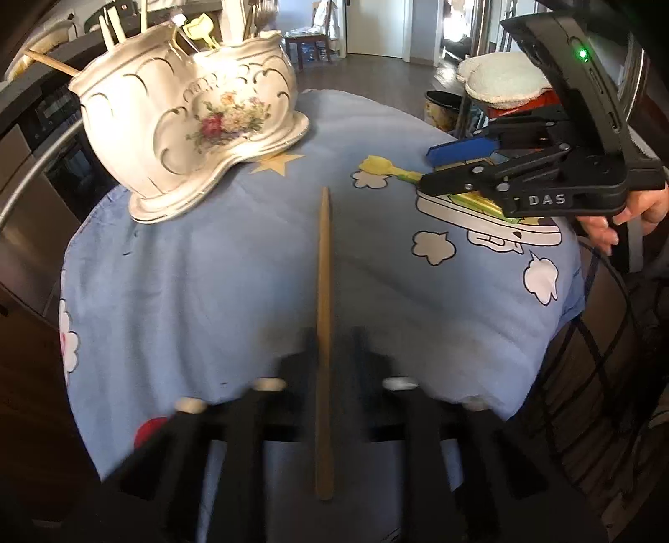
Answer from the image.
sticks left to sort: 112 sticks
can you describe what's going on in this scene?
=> a thin wooden stick lies on a blue cloth with cartoon prints, with a black gripper's jaws at the bottom of the view. a white flowered holder full of utensils stands at the upper left, and a hand is holding another black gripper marked das on the right. there's a room with a chair and a white door in the background.
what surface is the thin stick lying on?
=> a blue cartoon-print cloth
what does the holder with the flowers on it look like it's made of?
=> it looks like glazed ceramic.
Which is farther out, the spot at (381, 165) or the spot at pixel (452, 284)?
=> The spot at (381, 165)
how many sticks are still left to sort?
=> there are 112 sticks left to sort.
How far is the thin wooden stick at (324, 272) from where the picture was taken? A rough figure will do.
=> 15 centimetres
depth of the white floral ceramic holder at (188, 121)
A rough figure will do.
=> 13 centimetres
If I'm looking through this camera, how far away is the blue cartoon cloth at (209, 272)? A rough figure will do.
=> 15 centimetres
